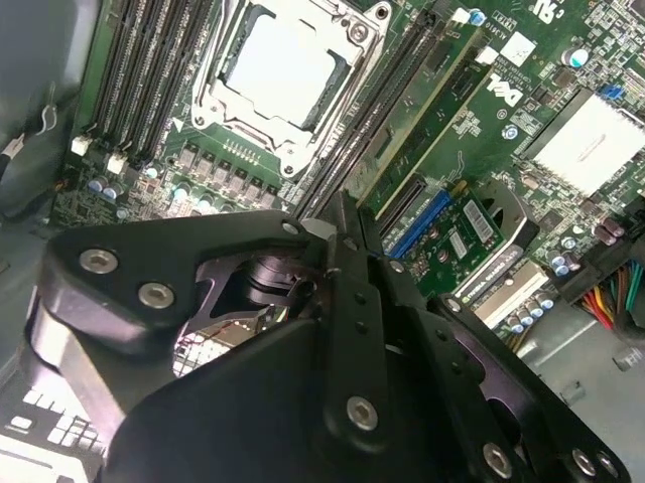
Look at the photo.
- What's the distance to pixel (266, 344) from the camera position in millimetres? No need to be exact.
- 78 mm or so.
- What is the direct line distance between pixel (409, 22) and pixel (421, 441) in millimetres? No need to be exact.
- Approximately 185 mm.
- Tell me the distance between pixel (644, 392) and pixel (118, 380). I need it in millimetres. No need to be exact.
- ~256 mm
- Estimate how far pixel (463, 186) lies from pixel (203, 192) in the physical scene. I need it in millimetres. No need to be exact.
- Estimated: 153 mm.
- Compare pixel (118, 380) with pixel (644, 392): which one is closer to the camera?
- The nearer one is pixel (118, 380).
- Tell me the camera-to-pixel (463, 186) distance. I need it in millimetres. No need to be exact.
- Pixel (463, 186) sits about 224 mm away.
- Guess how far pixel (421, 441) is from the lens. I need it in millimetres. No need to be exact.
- Approximately 72 mm.
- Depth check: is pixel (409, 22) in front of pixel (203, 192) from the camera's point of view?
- yes
